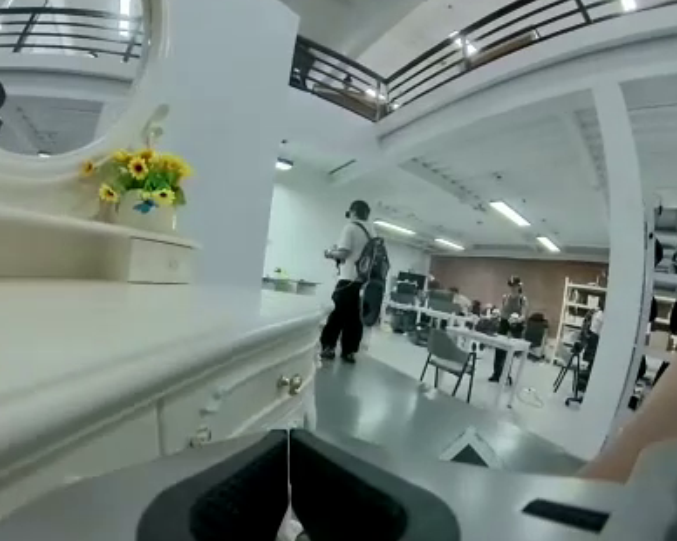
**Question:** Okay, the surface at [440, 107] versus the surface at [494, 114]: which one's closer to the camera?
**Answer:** The surface at [494, 114]

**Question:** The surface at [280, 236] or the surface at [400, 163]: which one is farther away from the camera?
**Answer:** The surface at [280, 236]

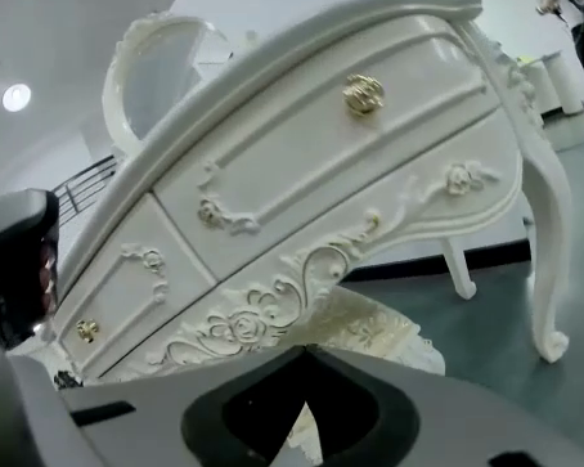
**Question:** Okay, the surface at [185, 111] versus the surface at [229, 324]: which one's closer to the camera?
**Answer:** The surface at [185, 111]

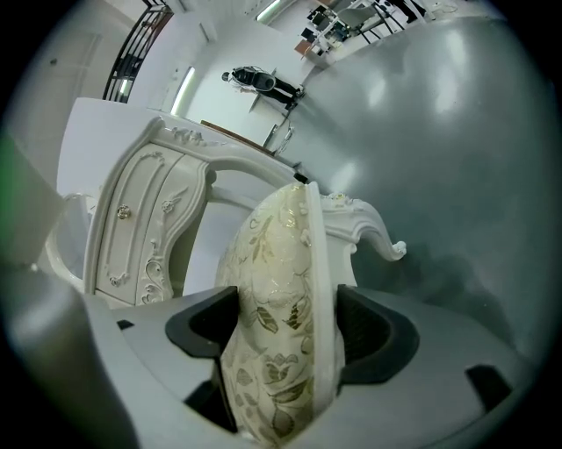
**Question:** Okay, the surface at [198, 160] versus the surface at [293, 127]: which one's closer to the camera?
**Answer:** The surface at [198, 160]

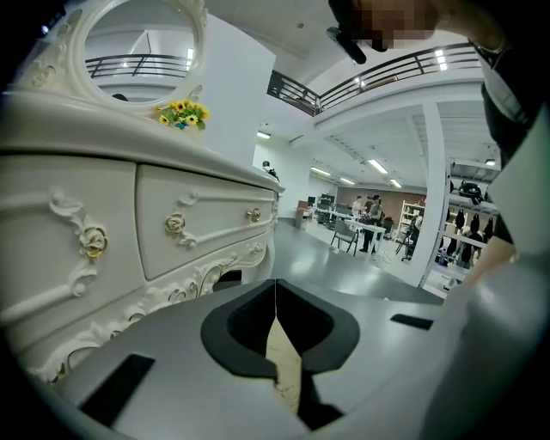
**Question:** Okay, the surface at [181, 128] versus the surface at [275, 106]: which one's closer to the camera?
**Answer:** The surface at [181, 128]

